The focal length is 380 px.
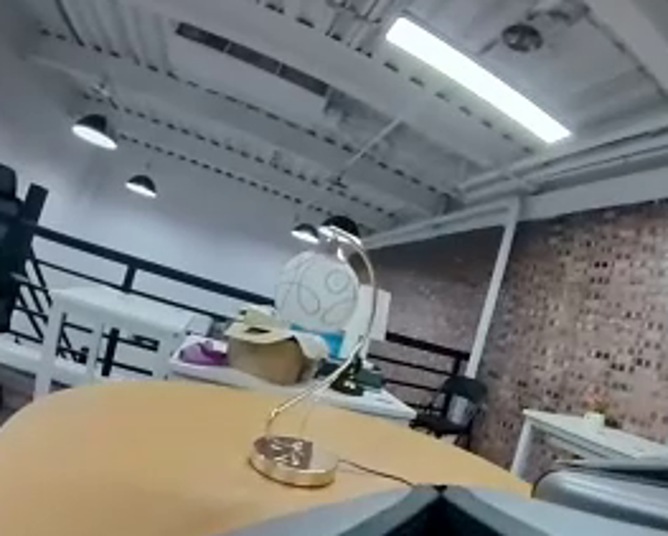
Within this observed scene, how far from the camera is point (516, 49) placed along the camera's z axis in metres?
1.550

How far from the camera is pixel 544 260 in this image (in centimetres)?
293.8

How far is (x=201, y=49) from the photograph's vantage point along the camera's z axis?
9.840ft

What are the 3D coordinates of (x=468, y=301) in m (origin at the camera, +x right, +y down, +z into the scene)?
(1.390, 0.340, 3.810)

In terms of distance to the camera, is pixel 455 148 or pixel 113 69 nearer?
pixel 455 148

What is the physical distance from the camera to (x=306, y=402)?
1.091 m

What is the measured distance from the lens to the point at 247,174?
17.818ft

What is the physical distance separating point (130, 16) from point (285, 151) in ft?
7.061

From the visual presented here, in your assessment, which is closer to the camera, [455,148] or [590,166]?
[590,166]

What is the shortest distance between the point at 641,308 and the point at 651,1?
1810 millimetres

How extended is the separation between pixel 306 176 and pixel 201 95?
5.766 feet

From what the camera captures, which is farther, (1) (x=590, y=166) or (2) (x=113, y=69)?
(2) (x=113, y=69)

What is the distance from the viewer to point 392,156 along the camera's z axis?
166.31 inches

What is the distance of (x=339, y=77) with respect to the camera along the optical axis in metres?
2.864

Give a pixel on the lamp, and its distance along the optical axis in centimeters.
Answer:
(293, 463), 58.5 centimeters

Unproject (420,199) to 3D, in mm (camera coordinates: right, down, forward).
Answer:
(1085, -900, 4835)

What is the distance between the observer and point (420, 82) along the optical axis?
9.807 feet

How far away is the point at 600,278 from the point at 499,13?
193.4 cm
